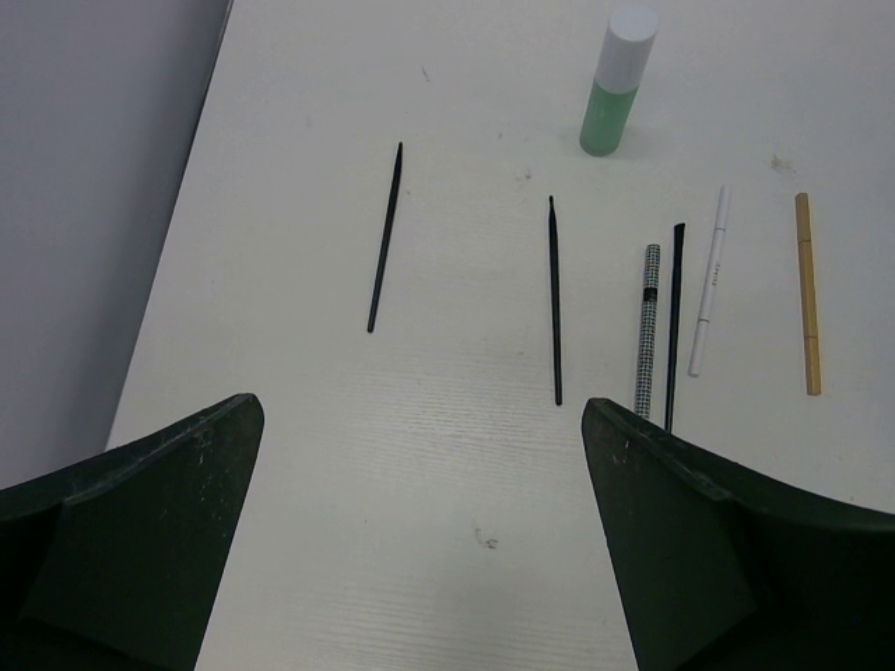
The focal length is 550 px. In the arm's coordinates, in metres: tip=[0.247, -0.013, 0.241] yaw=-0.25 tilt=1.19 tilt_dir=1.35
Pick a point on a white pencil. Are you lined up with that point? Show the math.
White pencil: at (712, 280)
Going straight down, the gripper lands at: (460, 471)
Gap right in the picture ≈ 0.182 m
Gap up in the picture ≈ 0.132 m
Picture right, in the arm's axes = (cos(yaw), sin(yaw)) = (cos(-0.25), sin(-0.25)) = (0.969, -0.247)
Picture up, in the arm's axes = (-sin(yaw), cos(yaw)) = (0.247, 0.969)
Move = gap right × picture right + gap up × picture up = 0.182 × (0.969, -0.247) + 0.132 × (0.247, 0.969) = (0.209, 0.083) m
Goal = tip + move = (0.247, -0.013) + (0.209, 0.083) = (0.456, 0.070) m
Length of the move = √(0.209² + 0.083²) = 0.225 m
Lined up (within 0.02 m)? 0.225 ≥ 0.02, so no
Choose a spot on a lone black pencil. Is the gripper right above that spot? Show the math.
Lone black pencil: at (385, 238)
Going straight down, the gripper lands at: (460, 471)
Gap right in the picture ≈ -0.056 m
Gap up in the picture ≈ 0.176 m
Picture right, in the arm's axes = (cos(yaw), sin(yaw)) = (cos(-0.25), sin(-0.25)) = (0.969, -0.247)
Picture up, in the arm's axes = (-sin(yaw), cos(yaw)) = (0.247, 0.969)
Move = gap right × picture right + gap up × picture up = -0.056 × (0.969, -0.247) + 0.176 × (0.247, 0.969) = (-0.011, 0.184) m
Goal = tip + move = (0.247, -0.013) + (-0.011, 0.184) = (0.236, 0.171) m
Length of the move = √((-0.011)² + 0.184²) = 0.184 m
Lined up (within 0.02 m)? 0.184 ≥ 0.02, so no
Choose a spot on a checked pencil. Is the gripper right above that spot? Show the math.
Checked pencil: at (650, 329)
Going straight down, the gripper lands at: (460, 471)
Gap right in the picture ≈ 0.134 m
Gap up in the picture ≈ 0.096 m
Picture right, in the arm's axes = (cos(yaw), sin(yaw)) = (cos(-0.25), sin(-0.25)) = (0.969, -0.247)
Picture up, in the arm's axes = (-sin(yaw), cos(yaw)) = (0.247, 0.969)
Move = gap right × picture right + gap up × picture up = 0.134 × (0.969, -0.247) + 0.096 × (0.247, 0.969) = (0.154, 0.060) m
Goal = tip + move = (0.247, -0.013) + (0.154, 0.060) = (0.401, 0.047) m
Length of the move = √(0.154² + 0.060²) = 0.165 m
Lined up (within 0.02 m)? 0.165 ≥ 0.02, so no
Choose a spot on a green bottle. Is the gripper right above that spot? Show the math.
Green bottle: at (616, 84)
Going straight down, the gripper lands at: (460, 471)
Gap right in the picture ≈ 0.107 m
Gap up in the picture ≈ 0.239 m
Picture right, in the arm's axes = (cos(yaw), sin(yaw)) = (cos(-0.25), sin(-0.25)) = (0.969, -0.247)
Picture up, in the arm's axes = (-sin(yaw), cos(yaw)) = (0.247, 0.969)
Move = gap right × picture right + gap up × picture up = 0.107 × (0.969, -0.247) + 0.239 × (0.247, 0.969) = (0.163, 0.205) m
Goal = tip + move = (0.247, -0.013) + (0.163, 0.205) = (0.410, 0.192) m
Length of the move = √(0.163² + 0.205²) = 0.262 m
Lined up (within 0.02 m)? 0.262 ≥ 0.02, so no
